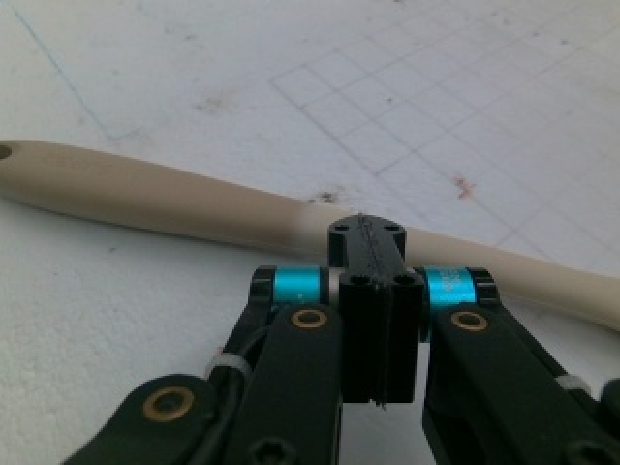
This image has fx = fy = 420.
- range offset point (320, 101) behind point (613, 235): 4.2 cm
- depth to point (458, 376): 6.1 cm
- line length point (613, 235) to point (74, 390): 17.3 cm
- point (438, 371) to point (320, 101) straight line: 13.8 cm
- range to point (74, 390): 11.3 cm
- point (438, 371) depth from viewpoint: 6.9 cm
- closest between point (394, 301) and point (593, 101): Point (394, 301)
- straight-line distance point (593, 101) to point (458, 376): 17.6 cm
